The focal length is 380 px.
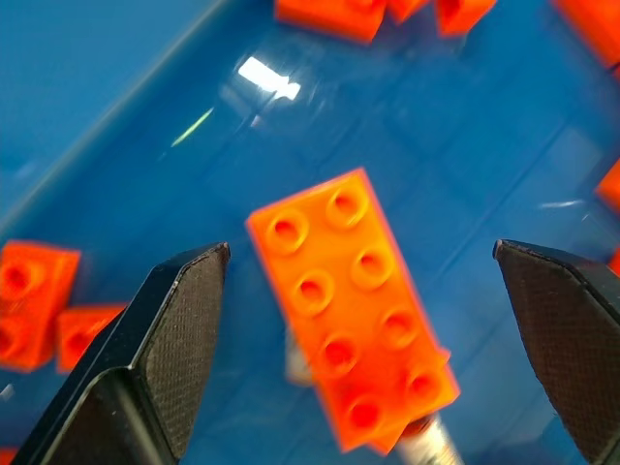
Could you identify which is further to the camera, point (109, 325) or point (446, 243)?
point (446, 243)

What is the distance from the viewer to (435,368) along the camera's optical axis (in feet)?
0.286

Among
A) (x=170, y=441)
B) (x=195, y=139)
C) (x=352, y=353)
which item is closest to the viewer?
(x=170, y=441)

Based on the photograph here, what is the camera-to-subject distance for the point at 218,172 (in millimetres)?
109

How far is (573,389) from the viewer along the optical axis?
71 mm

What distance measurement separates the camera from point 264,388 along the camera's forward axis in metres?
0.106

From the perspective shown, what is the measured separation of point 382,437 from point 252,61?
0.106m

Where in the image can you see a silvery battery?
[425,451]

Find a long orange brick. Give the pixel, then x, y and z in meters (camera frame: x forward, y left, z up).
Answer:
(353, 321), at (0.087, -0.011, -0.020)

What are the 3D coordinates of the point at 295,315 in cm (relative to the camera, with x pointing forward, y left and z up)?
(8.6, 0.2, -1.9)

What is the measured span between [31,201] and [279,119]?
7.0cm

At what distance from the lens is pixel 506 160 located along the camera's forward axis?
0.398 ft

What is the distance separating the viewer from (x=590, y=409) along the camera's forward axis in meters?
0.066

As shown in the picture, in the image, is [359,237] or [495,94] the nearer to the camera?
[359,237]

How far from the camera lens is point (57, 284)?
9.6 centimetres

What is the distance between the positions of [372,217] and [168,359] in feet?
0.175

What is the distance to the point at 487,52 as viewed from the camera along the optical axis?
12.3 centimetres

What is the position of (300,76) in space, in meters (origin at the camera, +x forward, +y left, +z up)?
(0.114, 0.001, 0.047)

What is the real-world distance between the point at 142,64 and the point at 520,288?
0.113 meters
